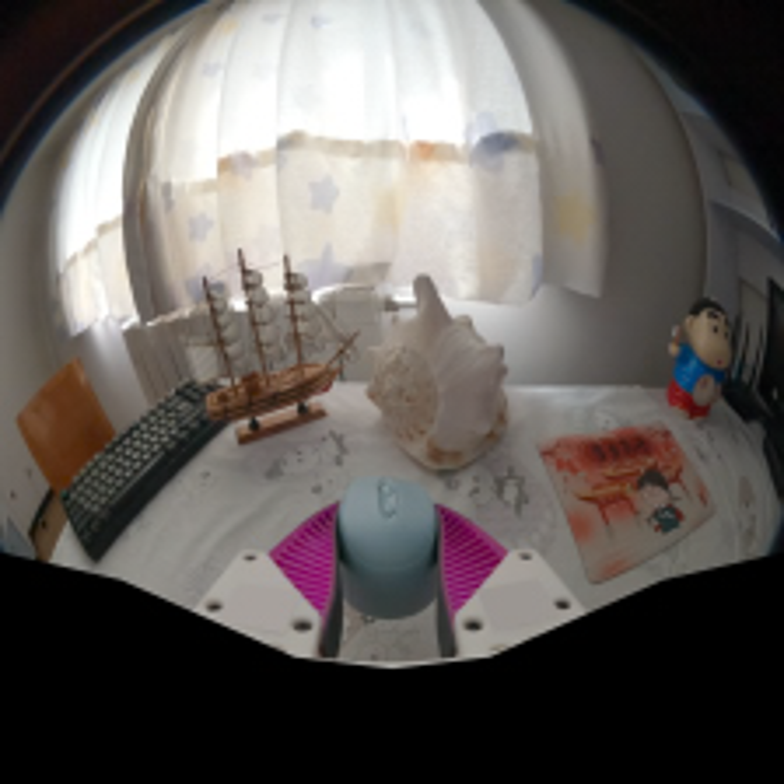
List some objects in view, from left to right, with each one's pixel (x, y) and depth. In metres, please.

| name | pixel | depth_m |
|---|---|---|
| white radiator | [176, 348] | 0.662 |
| wooden model sailing ship | [271, 404] | 0.357 |
| large white seashell | [439, 390] | 0.311 |

